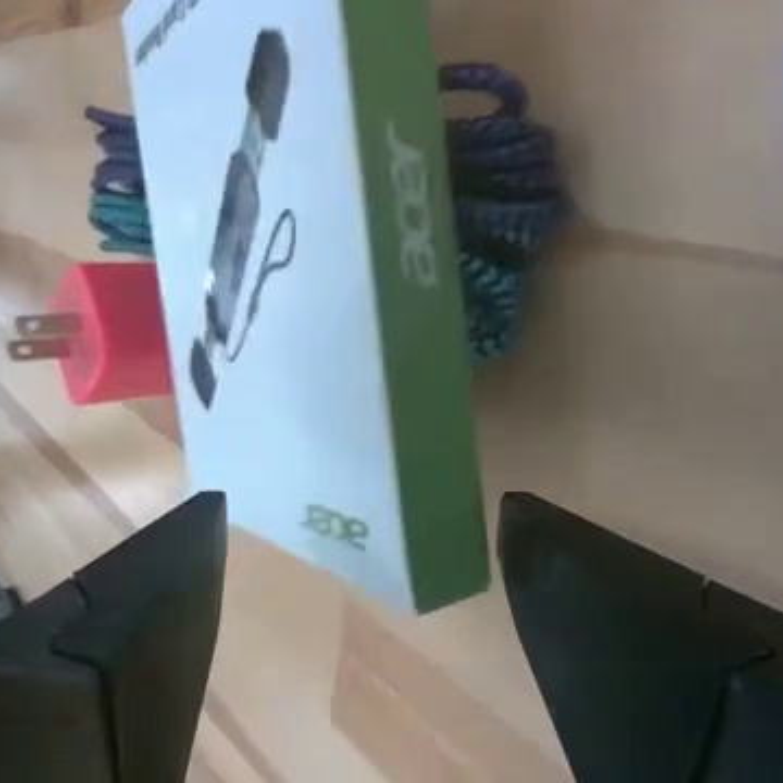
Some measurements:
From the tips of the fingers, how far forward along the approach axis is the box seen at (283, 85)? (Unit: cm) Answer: Approximately 1.6 cm
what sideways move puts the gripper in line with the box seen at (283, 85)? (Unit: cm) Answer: 1.2 cm to the left
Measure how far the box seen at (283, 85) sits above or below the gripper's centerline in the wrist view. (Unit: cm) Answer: 6.2 cm up
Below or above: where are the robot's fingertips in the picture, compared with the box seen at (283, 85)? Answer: Below
